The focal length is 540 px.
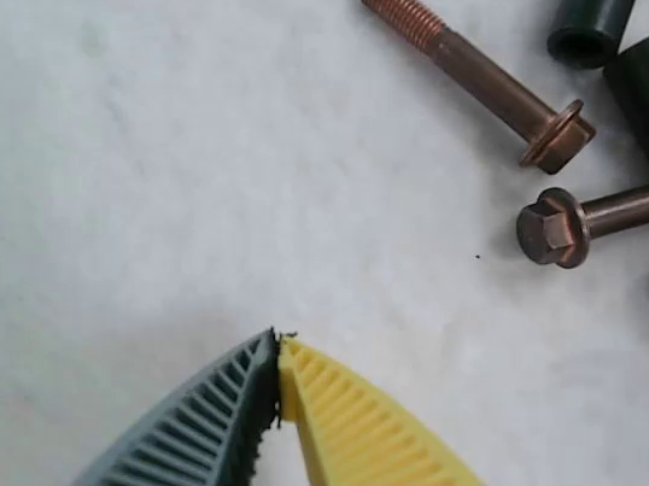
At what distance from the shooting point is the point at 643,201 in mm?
142

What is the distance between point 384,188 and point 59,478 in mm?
121

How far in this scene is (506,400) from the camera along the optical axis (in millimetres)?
143

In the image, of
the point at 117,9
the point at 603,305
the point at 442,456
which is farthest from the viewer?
the point at 117,9

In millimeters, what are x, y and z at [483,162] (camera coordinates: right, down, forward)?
(45, -23, 157)

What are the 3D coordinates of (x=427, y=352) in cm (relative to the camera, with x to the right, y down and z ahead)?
(2.8, 3.0, 14.6)

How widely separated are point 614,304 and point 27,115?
7.06 inches

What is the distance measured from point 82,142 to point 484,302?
12.7cm

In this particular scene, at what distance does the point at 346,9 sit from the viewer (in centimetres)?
17.1

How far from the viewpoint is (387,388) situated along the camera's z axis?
0.474 feet

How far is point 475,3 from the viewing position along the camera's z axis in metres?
0.169

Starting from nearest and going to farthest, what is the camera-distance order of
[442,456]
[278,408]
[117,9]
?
[442,456], [278,408], [117,9]

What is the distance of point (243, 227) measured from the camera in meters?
0.158

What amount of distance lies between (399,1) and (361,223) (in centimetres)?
6.3

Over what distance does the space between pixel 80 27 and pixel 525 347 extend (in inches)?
6.50

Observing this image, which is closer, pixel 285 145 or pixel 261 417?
pixel 261 417

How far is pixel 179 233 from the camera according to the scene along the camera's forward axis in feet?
0.521

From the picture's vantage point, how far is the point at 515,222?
0.153 m

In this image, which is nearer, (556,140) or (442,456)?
(442,456)

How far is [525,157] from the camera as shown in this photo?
146 mm

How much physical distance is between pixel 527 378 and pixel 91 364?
0.120 m

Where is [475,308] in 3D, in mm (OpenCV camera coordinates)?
(41, 18, 148)

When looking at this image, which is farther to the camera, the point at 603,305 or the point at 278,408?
the point at 603,305
